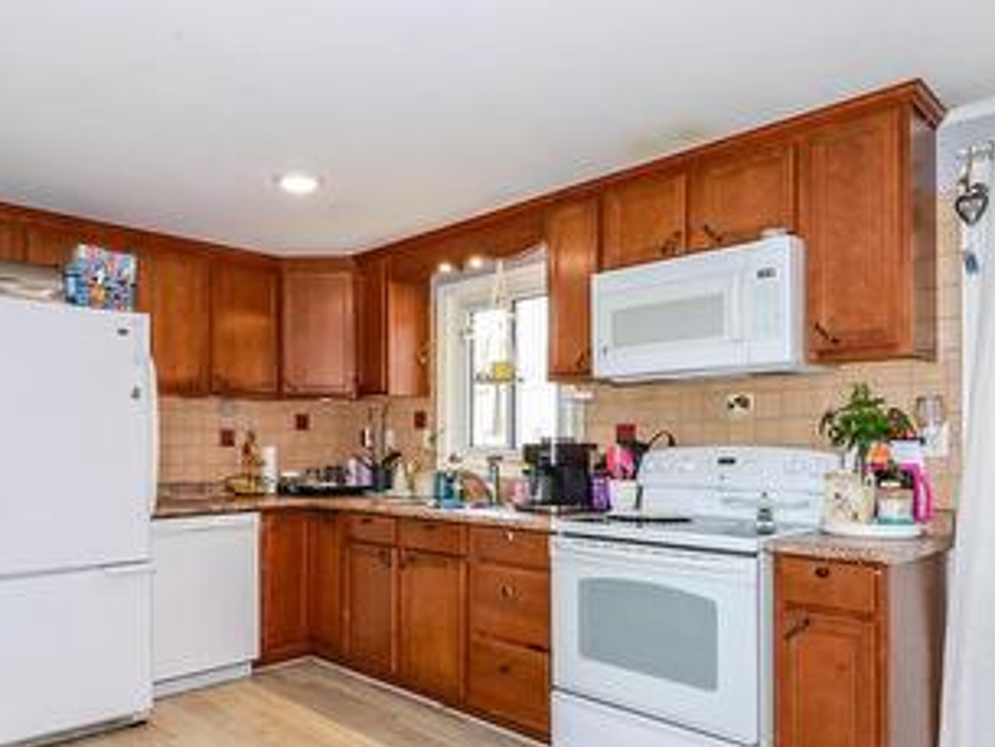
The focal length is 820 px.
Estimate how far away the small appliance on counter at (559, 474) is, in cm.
341.2
